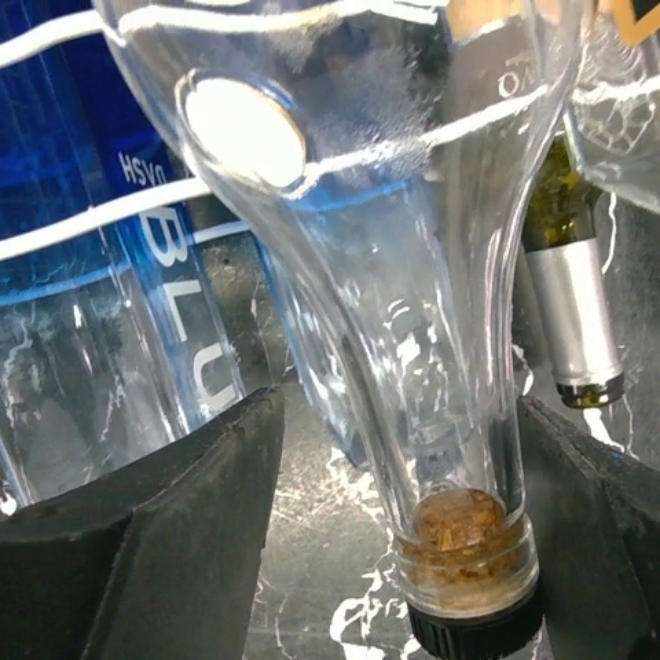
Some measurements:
To slide the bottle at (x=558, y=239) away from the ribbed black cap at (x=442, y=635), which way should I push it, right or left, from the camera's view?
[A] right [B] left
[A]
Which side of the gripper, from the camera's view, would a correct description put the bottle at (x=558, y=239) on, left or right?
[A] left [B] right
[B]
A time-of-flight sensor at the camera times light round trips. Which gives the shorter round trip: the ribbed black cap at (x=442, y=635) or the bottle at (x=558, y=239)?
[A] the bottle [B] the ribbed black cap
[B]
If someone denied that the ribbed black cap at (x=442, y=635) is nearer the camera than the bottle at (x=558, y=239), would they be wrong or right?
[A] right [B] wrong
[B]
